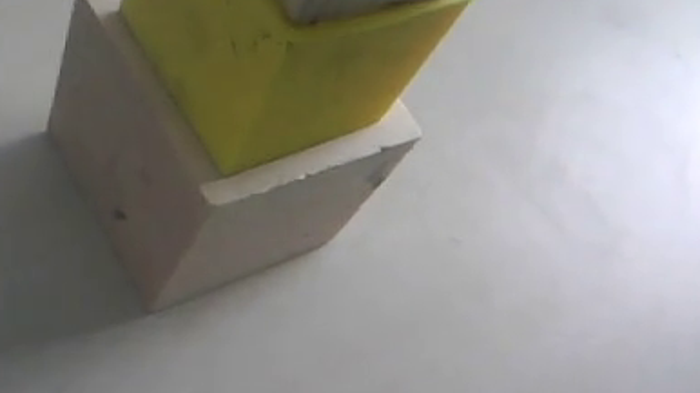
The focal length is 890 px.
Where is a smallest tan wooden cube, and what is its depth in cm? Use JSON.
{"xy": [189, 229], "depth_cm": 26.0}
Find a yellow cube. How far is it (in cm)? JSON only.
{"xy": [267, 87], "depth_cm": 21.8}
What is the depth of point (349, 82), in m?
0.242
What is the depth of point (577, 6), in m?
0.490
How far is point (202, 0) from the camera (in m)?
0.223
